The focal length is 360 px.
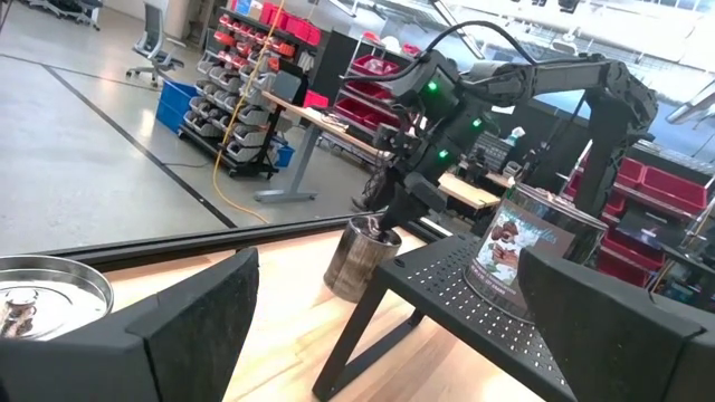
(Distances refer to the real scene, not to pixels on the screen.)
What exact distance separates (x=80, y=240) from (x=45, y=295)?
6.632ft

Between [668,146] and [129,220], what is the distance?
5698 millimetres

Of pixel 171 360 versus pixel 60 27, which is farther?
pixel 60 27

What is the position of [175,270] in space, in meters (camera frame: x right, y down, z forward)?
(-0.191, 0.068, 0.372)

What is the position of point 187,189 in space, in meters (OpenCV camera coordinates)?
(-1.311, -0.118, 2.731)

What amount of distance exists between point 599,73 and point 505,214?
376 millimetres

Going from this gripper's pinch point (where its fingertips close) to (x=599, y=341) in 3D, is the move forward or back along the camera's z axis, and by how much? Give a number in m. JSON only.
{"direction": "back", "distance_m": 0.033}

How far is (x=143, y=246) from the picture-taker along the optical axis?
372 mm

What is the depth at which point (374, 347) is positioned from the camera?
1.262ft

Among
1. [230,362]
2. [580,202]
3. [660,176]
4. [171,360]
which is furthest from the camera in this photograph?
[660,176]

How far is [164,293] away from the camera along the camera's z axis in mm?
75

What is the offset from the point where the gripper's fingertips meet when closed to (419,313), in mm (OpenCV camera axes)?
(66, 121, 358)

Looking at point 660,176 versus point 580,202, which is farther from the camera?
point 660,176

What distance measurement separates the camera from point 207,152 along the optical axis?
11.975ft

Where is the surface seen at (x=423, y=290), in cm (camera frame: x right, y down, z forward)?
(4.4, 5.9, 25.0)

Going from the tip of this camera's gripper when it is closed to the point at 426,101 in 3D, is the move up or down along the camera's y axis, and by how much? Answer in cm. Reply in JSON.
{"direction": "up", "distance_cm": 15.2}

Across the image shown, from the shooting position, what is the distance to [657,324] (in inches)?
2.49

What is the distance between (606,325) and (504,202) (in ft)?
0.728

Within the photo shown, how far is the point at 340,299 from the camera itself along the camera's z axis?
448 millimetres

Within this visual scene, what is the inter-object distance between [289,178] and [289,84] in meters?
1.113

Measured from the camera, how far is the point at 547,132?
4790 millimetres

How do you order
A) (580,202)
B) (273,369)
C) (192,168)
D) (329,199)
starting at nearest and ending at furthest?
(273,369) < (580,202) < (192,168) < (329,199)

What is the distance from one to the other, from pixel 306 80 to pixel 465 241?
2820 millimetres

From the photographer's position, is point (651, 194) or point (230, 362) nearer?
point (230, 362)

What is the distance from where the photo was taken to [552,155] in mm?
4906

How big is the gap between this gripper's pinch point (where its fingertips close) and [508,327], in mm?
178

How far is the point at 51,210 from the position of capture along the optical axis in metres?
1.906
